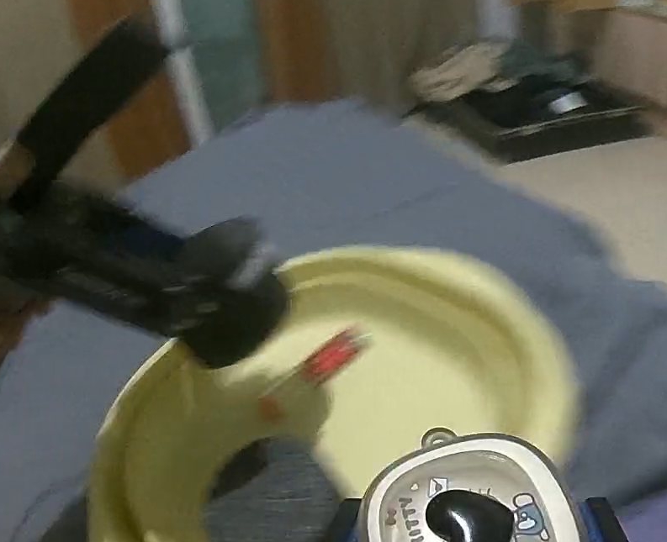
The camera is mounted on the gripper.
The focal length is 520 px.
(1) Let me know the depth of pixel x=33, y=429.
Solution: Depth: 1.4 ft.
(2) From where this photo was taken, how far away is pixel x=147, y=303?
Solution: Roughly 0.7 ft.
(3) Depth check: is pixel x=88, y=22 in front of pixel x=243, y=7 from the camera's point of view?
Solution: yes
(4) Determine whether pixel x=649, y=315 is located at a distance greater than 0.46 ft from the camera.
Solution: yes
(5) How far back from the lens is pixel x=406, y=17?
Solution: Its depth is about 7.7 ft.
(6) Quick one: depth of pixel x=552, y=171?
Solution: 5.7 ft from the camera.
